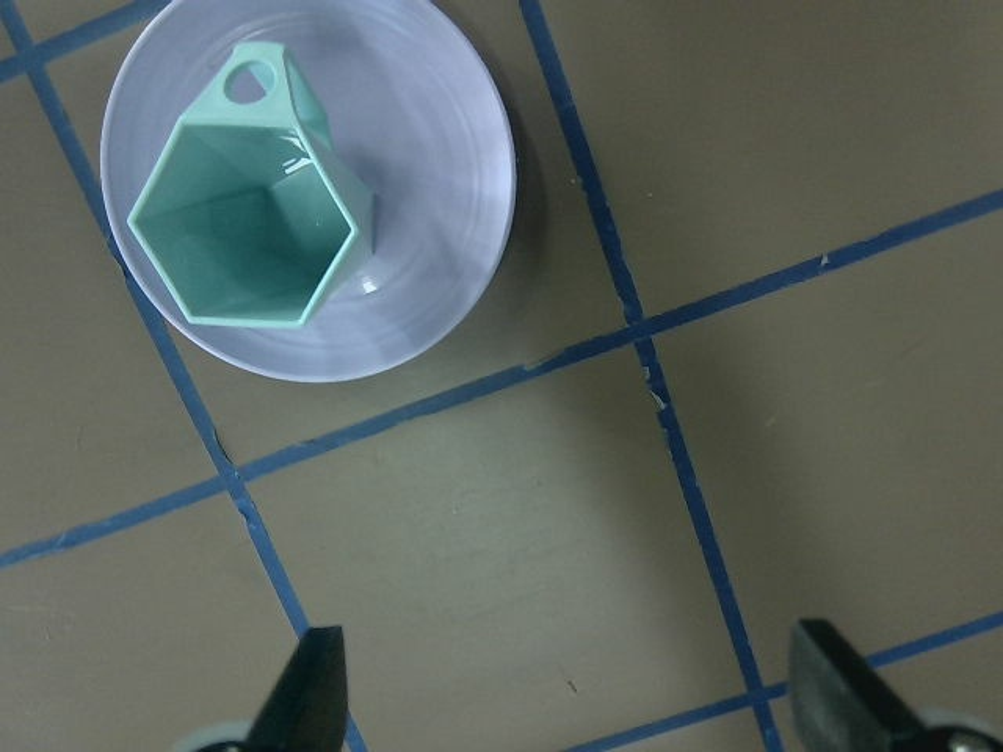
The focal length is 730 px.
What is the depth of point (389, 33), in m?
0.351
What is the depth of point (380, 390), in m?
0.401
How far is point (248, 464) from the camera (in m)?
0.412
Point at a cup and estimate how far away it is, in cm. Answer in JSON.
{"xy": [251, 237], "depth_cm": 35.8}
